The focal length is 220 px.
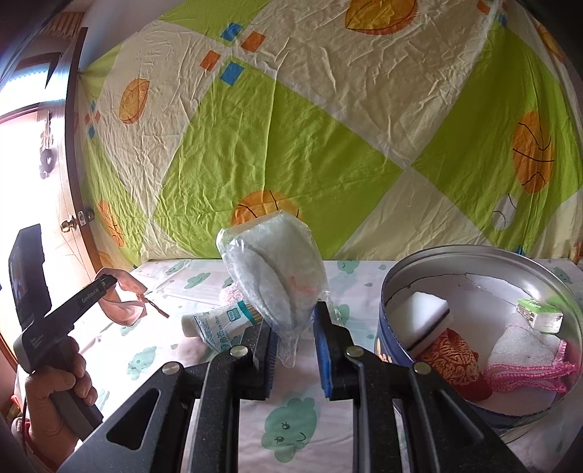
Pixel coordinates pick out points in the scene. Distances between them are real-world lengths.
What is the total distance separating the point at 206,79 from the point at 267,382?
456 mm

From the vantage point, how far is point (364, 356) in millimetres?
73

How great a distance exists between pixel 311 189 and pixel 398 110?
192 mm

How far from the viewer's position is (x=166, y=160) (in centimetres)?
39.4

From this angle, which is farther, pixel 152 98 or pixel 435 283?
pixel 152 98

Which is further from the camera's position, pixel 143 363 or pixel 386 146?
pixel 386 146

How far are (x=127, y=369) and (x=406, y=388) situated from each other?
1.070ft

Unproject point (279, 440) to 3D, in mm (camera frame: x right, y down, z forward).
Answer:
(-12, 159, 136)

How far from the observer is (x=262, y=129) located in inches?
12.71

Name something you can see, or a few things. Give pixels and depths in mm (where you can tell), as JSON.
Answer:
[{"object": "clear bag", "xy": [288, 349]}, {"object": "round tin", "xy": [397, 277], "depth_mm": 258}]

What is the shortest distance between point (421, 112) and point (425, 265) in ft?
0.75

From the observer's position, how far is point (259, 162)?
0.35 metres

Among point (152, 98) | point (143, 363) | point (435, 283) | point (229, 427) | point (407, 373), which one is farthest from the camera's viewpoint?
point (152, 98)

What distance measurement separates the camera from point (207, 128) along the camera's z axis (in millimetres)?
343

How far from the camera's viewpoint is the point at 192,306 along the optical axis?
0.35 meters

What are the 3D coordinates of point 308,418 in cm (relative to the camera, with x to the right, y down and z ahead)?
(1.2, 14.7, 15.5)

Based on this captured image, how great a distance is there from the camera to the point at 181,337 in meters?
0.28

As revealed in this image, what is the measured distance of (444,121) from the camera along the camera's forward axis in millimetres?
243
